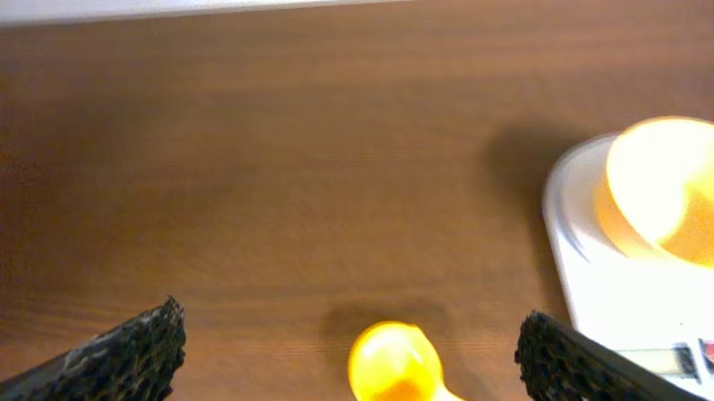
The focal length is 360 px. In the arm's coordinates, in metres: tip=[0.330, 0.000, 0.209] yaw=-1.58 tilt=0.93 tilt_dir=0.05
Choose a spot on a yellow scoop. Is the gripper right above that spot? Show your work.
Yellow scoop: at (395, 363)
Where the gripper would land: (374, 364)
Offset right in the picture ≈ 0.016 m
Offset up in the picture ≈ 0.001 m
Picture right, in the arm's axes = (cos(yaw), sin(yaw)) = (cos(-1.58), sin(-1.58)) = (-0.009, -1.000)
Picture up, in the arm's axes = (-sin(yaw), cos(yaw)) = (1.000, -0.009)
Move = offset right * picture right + offset up * picture up = 0.016 * (-0.009, -1.000) + 0.001 * (1.000, -0.009) = (0.001, -0.016) m
New position = tip + move = (0.330, 0.000) + (0.001, -0.016) = (0.331, -0.016) m
Length of the move = sqrt(0.001^2 + (-0.016)^2) = 0.016 m
Lined up (within 0.02 m)? 0.016 < 0.02, so yes
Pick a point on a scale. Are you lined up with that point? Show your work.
Scale: at (638, 300)
Where the gripper would land: (374, 364)
Offset right in the picture ≈ 0.206 m
Offset up in the picture ≈ 0.046 m
Picture right, in the arm's axes = (cos(yaw), sin(yaw)) = (cos(-1.58), sin(-1.58)) = (-0.009, -1.000)
Picture up, in the arm's axes = (-sin(yaw), cos(yaw)) = (1.000, -0.009)
Move = offset right * picture right + offset up * picture up = 0.206 * (-0.009, -1.000) + 0.046 * (1.000, -0.009) = (0.044, -0.206) m
New position = tip + move = (0.330, 0.000) + (0.044, -0.206) = (0.374, -0.206) m
Length of the move = sqrt(0.044^2 + (-0.206)^2) = 0.211 m
Lined up (within 0.02 m)? 0.211 >= 0.02, so no
